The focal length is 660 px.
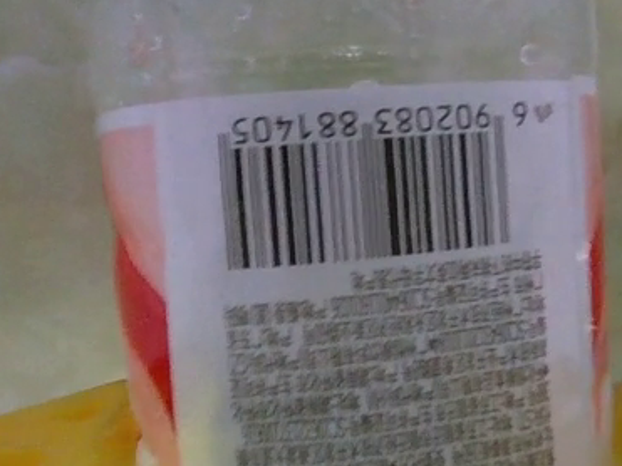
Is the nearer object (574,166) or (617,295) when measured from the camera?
(574,166)

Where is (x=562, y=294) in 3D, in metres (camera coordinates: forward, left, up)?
(0.072, -0.028, -0.007)

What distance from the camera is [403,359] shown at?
70mm

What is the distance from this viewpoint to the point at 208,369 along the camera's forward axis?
68 millimetres

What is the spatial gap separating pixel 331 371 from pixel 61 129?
0.248ft

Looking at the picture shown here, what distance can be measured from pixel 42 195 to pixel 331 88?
0.239 ft

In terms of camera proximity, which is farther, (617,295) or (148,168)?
(617,295)

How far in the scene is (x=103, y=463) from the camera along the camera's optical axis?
0.253 feet

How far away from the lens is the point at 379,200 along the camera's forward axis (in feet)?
0.224

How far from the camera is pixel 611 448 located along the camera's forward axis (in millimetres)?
81

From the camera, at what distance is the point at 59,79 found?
118mm

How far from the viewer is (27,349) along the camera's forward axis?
0.123 metres

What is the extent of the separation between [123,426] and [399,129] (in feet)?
0.157

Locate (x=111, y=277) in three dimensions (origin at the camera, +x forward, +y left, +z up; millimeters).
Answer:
(123, 35, -8)

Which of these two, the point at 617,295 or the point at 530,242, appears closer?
the point at 530,242

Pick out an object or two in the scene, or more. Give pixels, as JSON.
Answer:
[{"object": "clear plastic bottle", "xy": [354, 319]}]

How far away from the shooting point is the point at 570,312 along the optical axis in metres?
0.072

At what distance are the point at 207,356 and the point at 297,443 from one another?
0.013 meters
